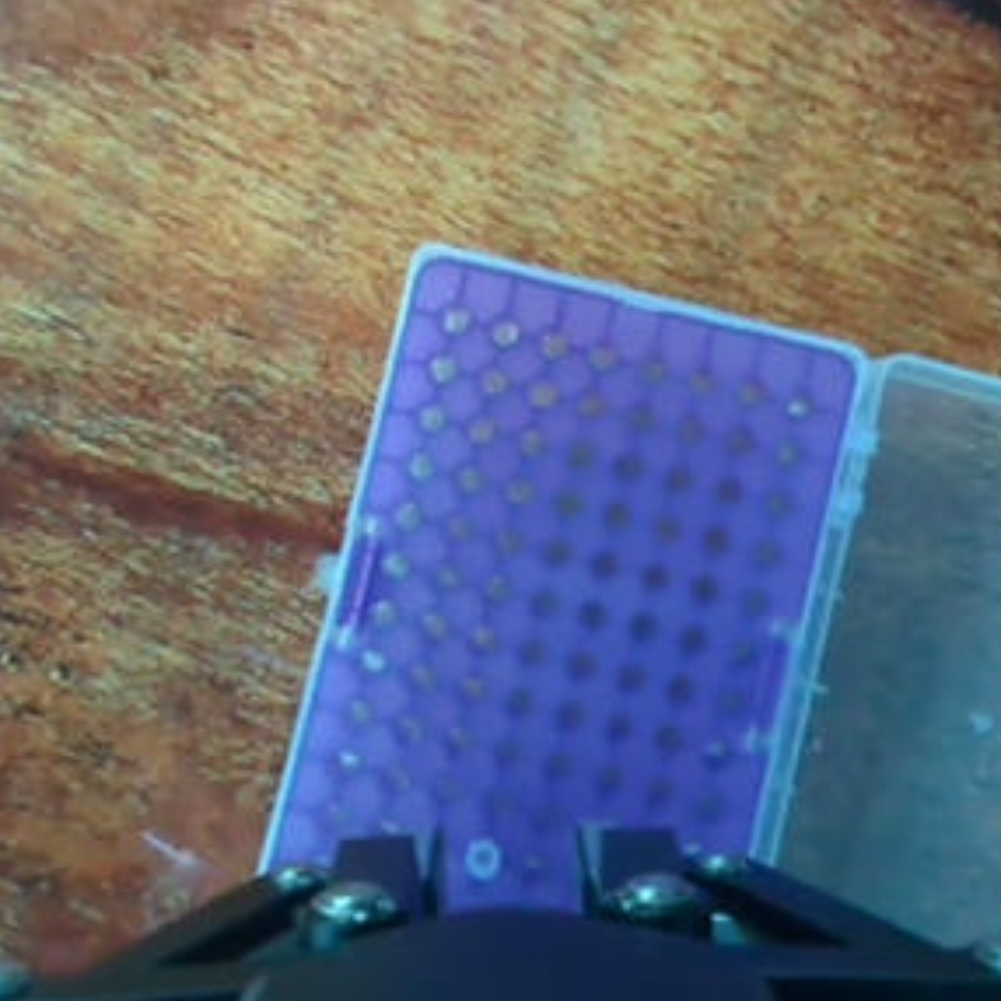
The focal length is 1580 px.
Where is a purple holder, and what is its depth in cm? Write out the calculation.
Pixel: (579, 586)
Edge pixels: (344, 550), (792, 662)
Apparent span = sqrt((792 - 344)^2 + (662 - 550)^2) = 462 px
True span ≈ 8.0 cm
Distance = focal length * true span / apparent span = 1580 * 8.0 / 462 = 27.4 cm
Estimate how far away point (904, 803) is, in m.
0.315
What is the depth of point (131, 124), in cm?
32.6
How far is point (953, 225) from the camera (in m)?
0.323
